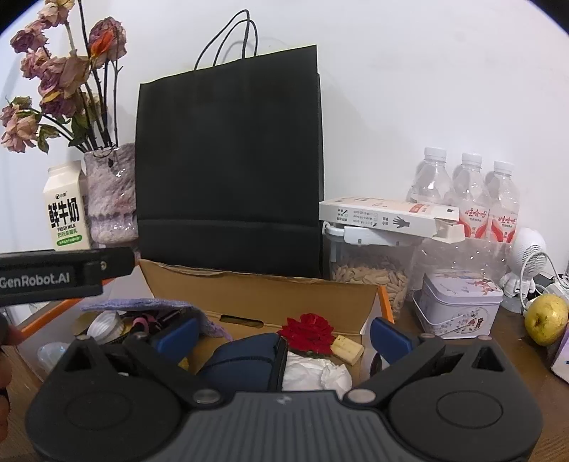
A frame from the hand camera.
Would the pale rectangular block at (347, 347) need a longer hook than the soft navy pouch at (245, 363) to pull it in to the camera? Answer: Yes
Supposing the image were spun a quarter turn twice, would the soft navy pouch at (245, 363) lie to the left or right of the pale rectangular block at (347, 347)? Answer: Right
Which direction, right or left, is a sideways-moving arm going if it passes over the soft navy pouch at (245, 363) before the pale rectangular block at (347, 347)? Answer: Right
